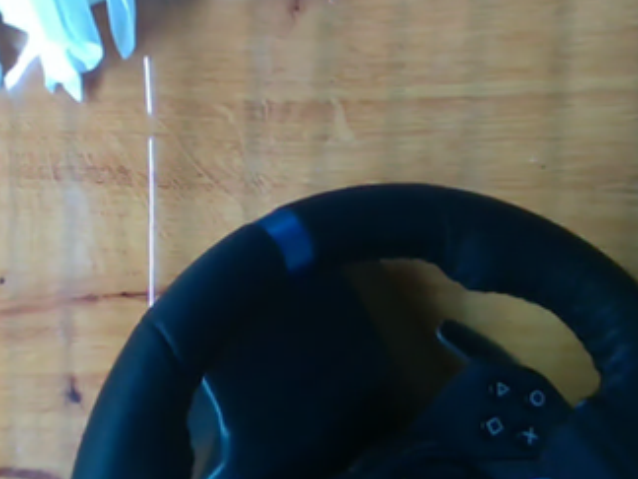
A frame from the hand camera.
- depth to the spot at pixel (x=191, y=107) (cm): 50.9
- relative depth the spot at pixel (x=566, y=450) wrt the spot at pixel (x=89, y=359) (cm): -19.1
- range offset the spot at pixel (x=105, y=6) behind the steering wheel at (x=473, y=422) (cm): 16.6
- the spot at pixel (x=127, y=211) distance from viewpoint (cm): 52.5
